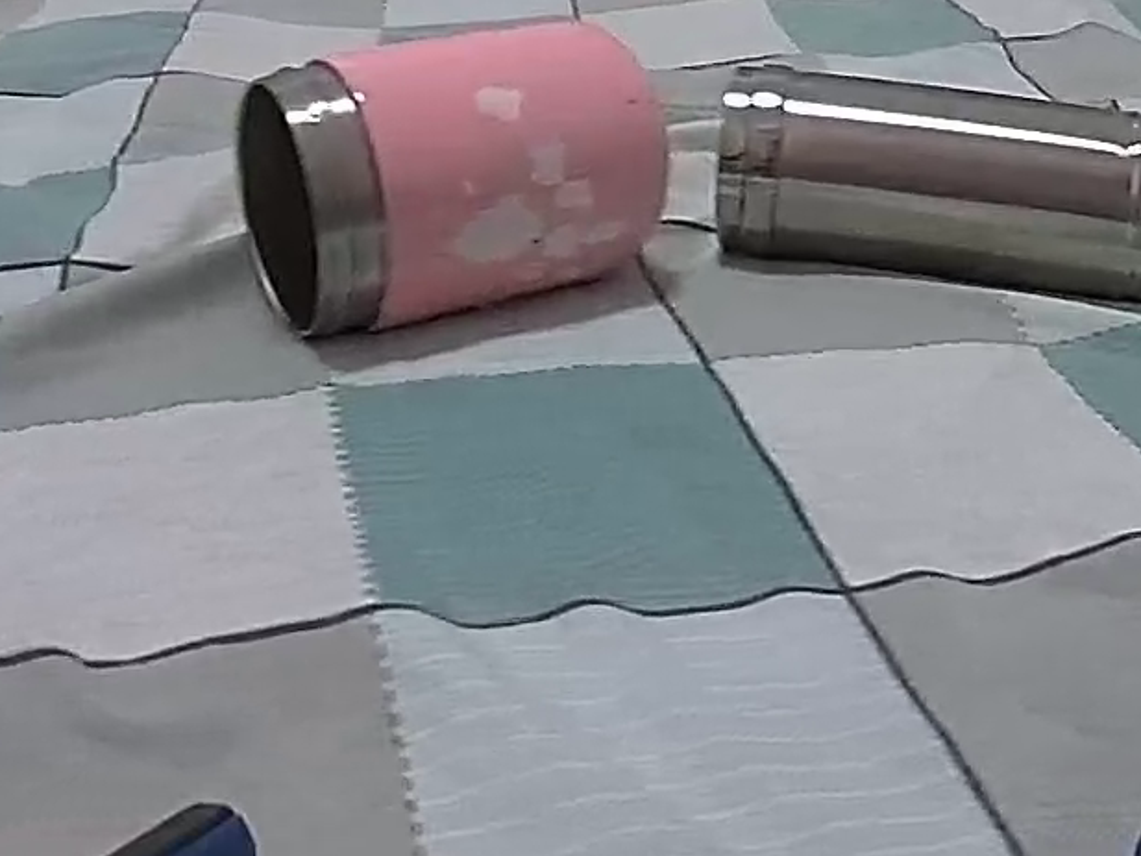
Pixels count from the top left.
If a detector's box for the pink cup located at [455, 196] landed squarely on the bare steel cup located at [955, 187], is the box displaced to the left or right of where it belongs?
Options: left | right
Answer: right
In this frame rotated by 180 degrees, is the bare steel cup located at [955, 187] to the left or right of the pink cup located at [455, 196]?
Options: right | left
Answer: left
